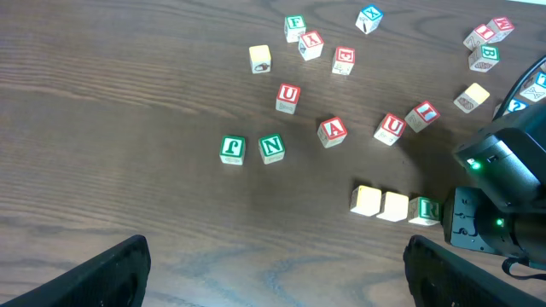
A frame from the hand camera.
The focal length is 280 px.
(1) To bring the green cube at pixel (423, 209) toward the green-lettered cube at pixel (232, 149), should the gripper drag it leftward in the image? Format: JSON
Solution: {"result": "yes"}
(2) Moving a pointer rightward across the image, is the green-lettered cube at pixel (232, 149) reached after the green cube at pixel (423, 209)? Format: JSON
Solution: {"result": "no"}
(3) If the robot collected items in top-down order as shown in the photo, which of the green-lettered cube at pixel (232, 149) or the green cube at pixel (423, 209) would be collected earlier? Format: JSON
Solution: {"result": "the green-lettered cube"}
